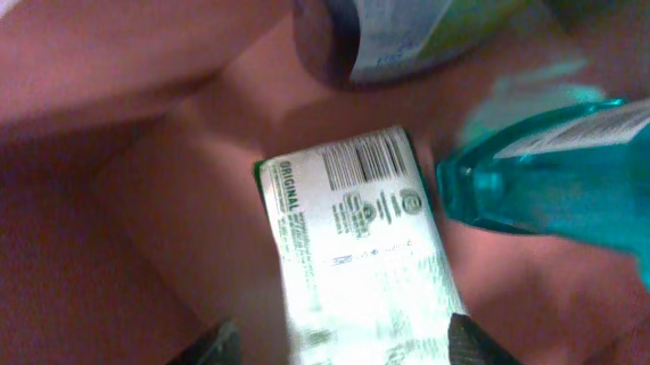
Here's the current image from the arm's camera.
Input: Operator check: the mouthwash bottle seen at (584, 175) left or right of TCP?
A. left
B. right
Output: B.
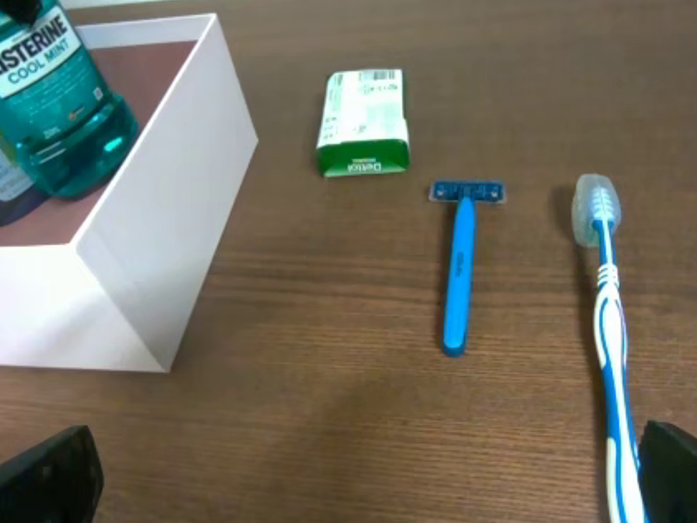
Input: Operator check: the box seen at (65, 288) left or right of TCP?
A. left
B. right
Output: A.
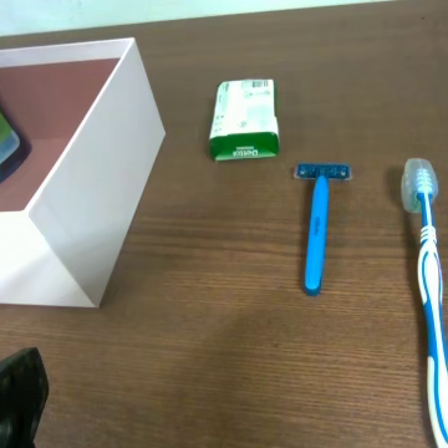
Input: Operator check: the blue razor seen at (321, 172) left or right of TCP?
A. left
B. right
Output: B.
